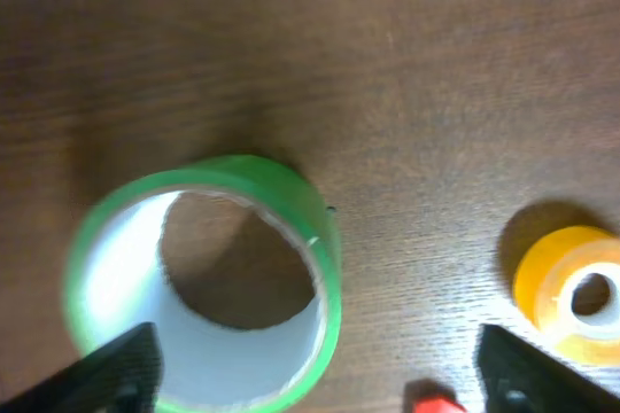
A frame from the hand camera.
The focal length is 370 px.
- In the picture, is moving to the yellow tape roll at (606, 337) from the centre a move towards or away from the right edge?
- towards
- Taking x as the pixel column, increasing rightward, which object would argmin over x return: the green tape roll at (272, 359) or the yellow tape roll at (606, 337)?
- the green tape roll
